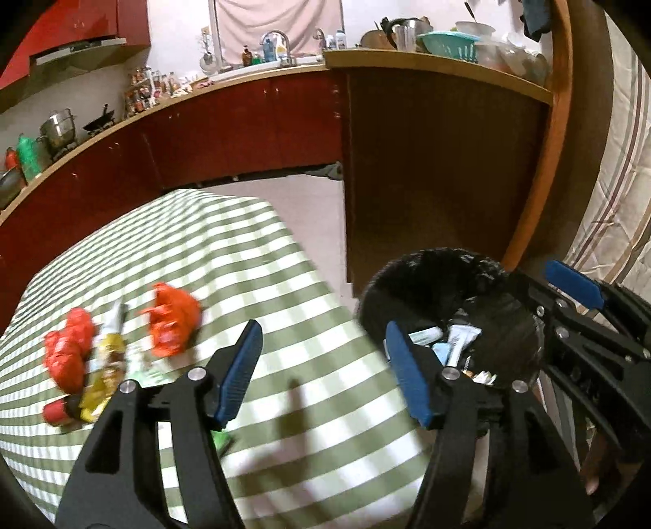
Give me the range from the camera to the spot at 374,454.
The depth is 106 mm.

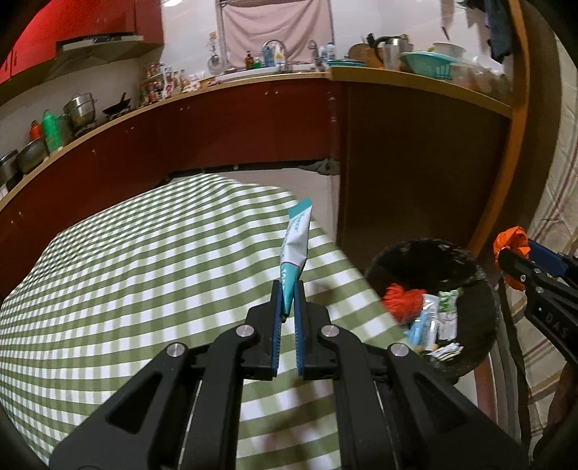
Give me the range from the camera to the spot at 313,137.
The depth is 1584 mm.

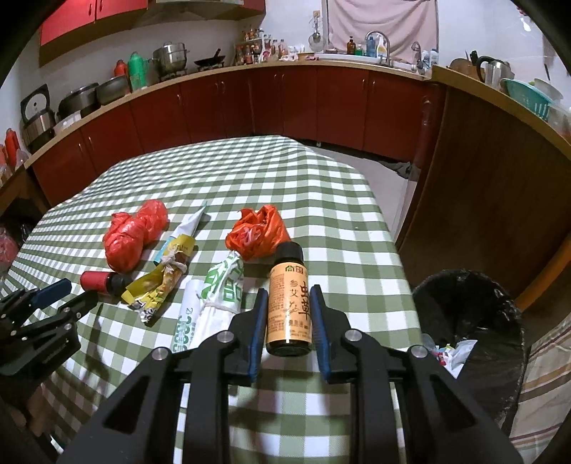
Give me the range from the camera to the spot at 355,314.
The depth is 142 mm.

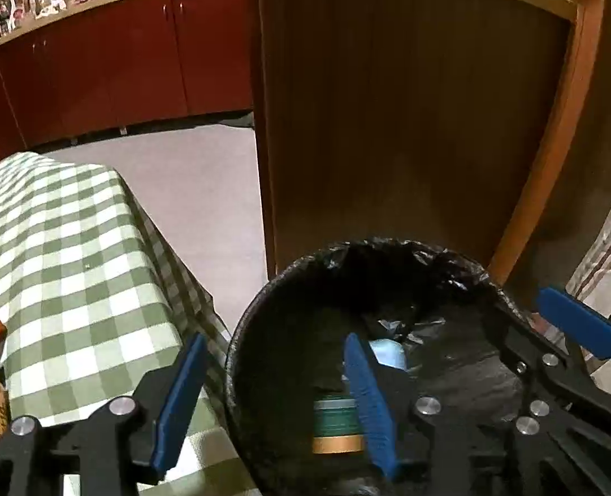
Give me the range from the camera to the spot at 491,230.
The depth is 724 mm.

